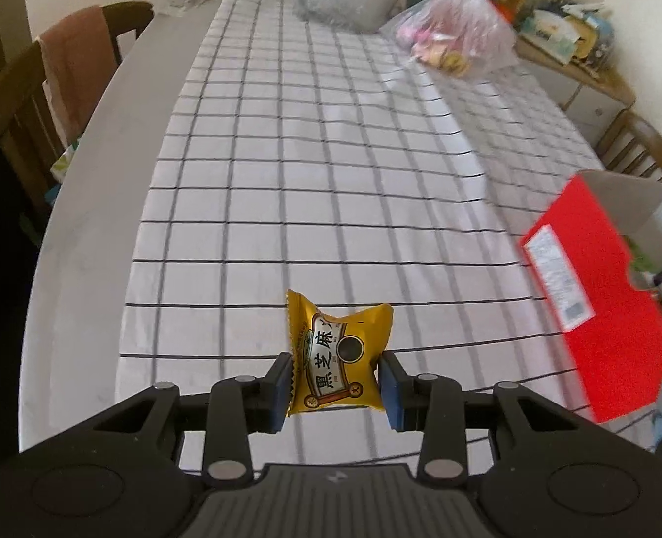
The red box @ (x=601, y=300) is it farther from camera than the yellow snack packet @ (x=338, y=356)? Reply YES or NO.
YES
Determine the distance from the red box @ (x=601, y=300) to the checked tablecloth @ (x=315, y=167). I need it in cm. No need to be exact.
29 cm
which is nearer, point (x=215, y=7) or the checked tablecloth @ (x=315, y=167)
the checked tablecloth @ (x=315, y=167)
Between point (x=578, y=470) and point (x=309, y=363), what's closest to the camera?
point (x=578, y=470)
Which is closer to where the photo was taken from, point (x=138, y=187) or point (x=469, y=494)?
point (x=469, y=494)
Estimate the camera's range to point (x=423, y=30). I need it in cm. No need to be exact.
51 cm
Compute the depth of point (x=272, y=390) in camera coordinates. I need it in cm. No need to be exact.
10 cm
